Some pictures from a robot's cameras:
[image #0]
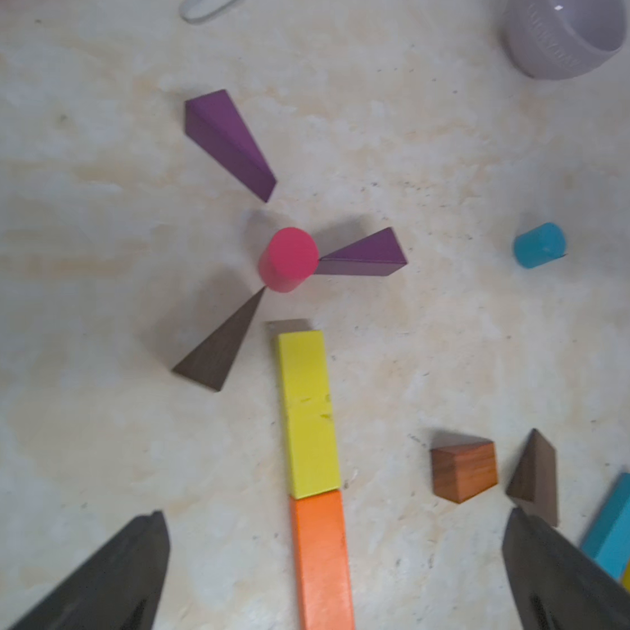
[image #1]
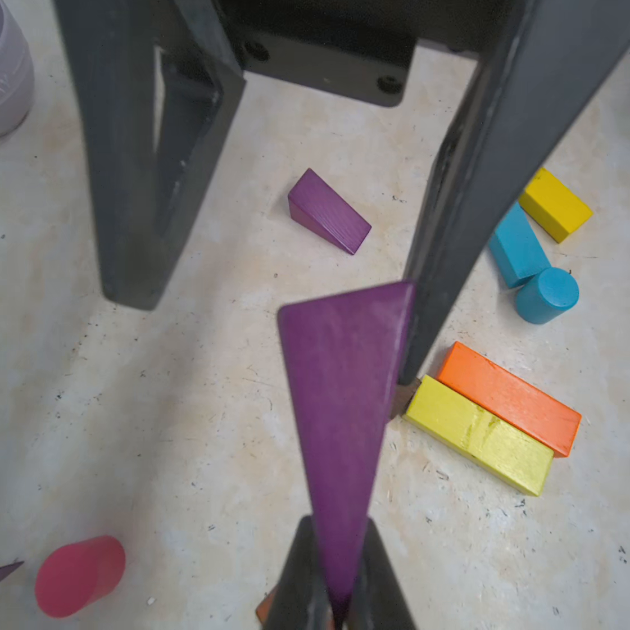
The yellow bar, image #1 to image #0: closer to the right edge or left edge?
left edge

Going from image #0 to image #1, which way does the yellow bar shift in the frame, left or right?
right

